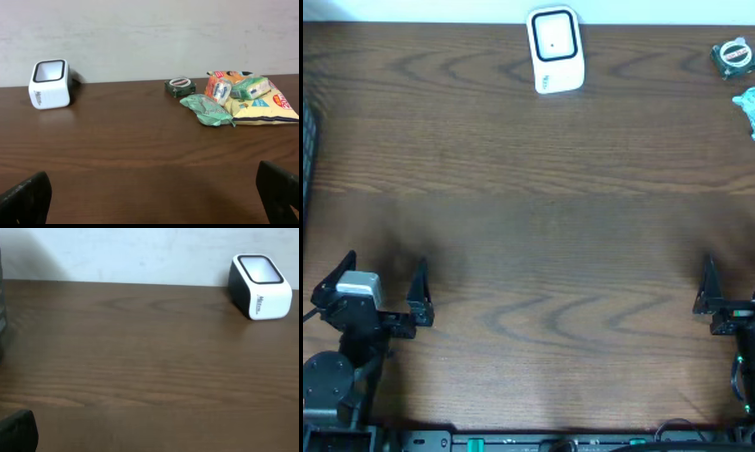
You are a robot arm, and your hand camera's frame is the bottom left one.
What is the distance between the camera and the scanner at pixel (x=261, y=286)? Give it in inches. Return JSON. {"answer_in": 19.1}
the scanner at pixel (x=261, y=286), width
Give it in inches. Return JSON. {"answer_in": 4.7}
